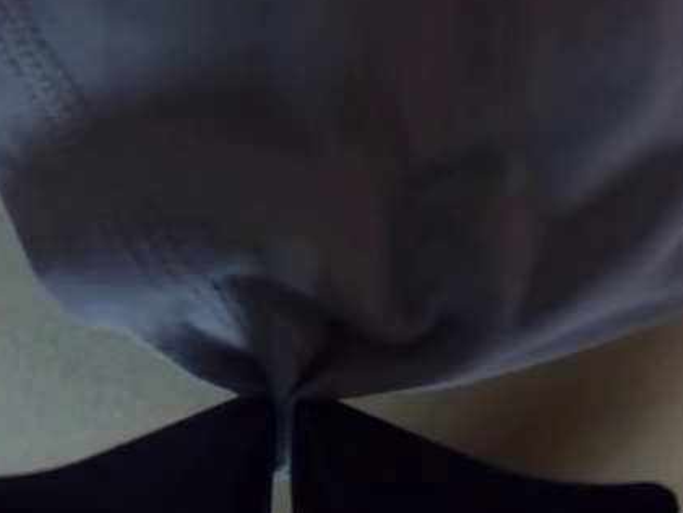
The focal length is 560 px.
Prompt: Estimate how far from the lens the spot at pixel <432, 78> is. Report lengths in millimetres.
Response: 82 mm

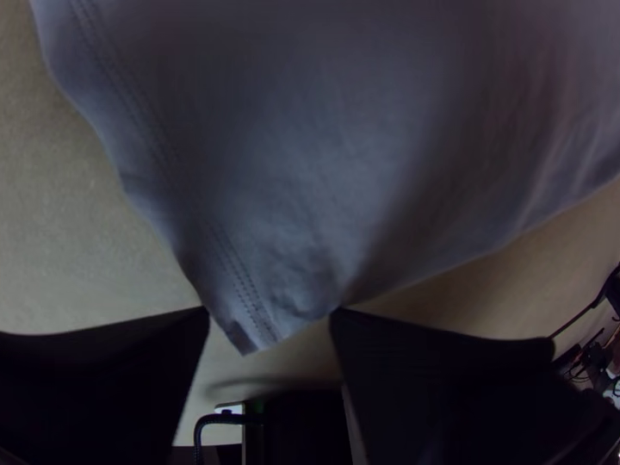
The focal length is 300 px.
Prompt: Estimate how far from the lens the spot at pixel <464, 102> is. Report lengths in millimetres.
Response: 72 mm

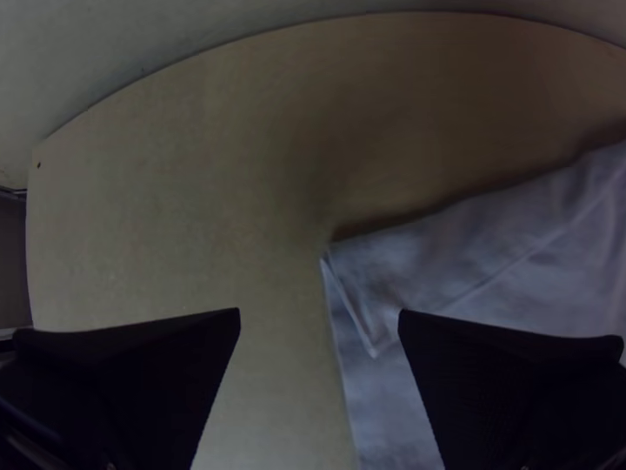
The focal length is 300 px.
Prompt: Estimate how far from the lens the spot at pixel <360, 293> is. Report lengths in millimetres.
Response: 155 mm

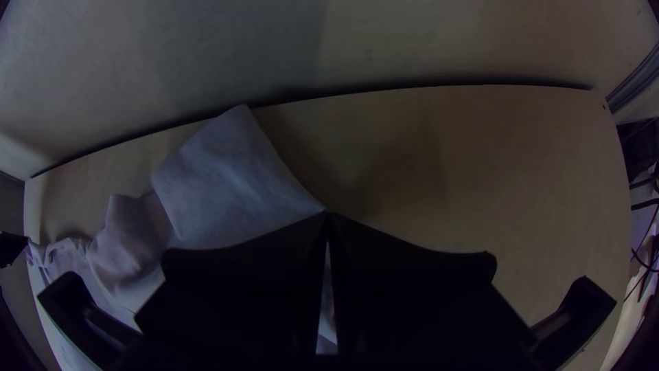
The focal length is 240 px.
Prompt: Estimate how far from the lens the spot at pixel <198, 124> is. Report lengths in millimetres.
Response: 143 mm

